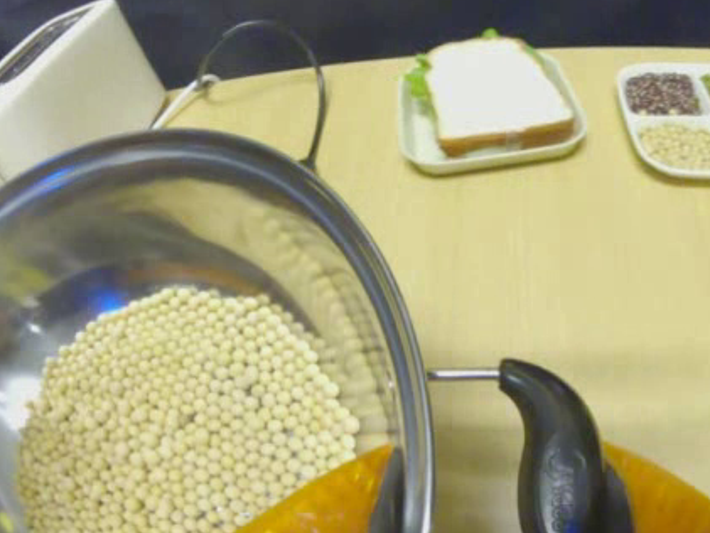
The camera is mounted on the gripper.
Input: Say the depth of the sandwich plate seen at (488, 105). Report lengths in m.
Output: 0.406 m
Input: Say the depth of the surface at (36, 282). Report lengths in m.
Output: 0.252 m
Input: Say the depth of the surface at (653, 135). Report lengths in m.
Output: 0.375 m
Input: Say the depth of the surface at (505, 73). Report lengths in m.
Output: 0.426 m
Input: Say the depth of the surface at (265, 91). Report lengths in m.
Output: 0.572 m
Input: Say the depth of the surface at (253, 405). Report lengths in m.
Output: 0.223 m
